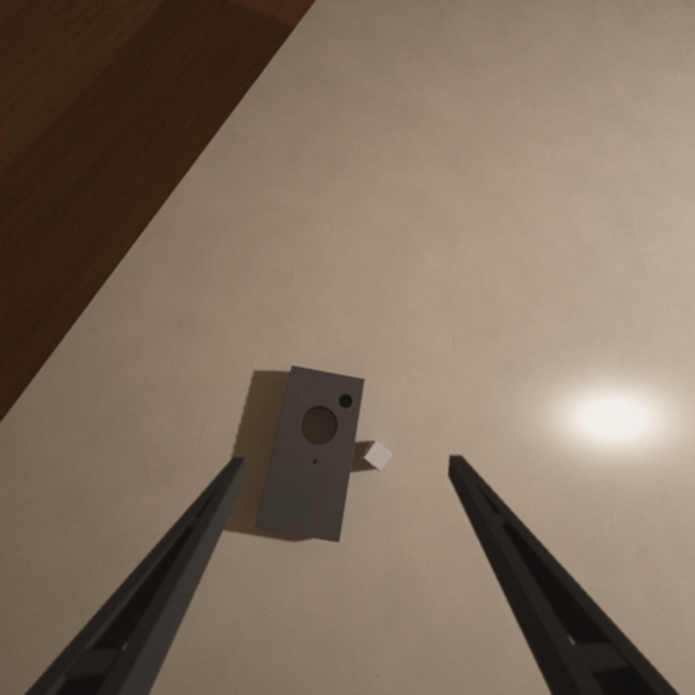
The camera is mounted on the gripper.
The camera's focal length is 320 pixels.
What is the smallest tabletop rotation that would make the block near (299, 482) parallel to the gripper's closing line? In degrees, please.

80 degrees

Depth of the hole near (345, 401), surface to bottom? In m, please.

0.02 meters

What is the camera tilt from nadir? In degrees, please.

17 degrees

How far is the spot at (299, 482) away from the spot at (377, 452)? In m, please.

0.09 meters

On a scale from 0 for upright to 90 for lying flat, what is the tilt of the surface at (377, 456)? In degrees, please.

90 degrees

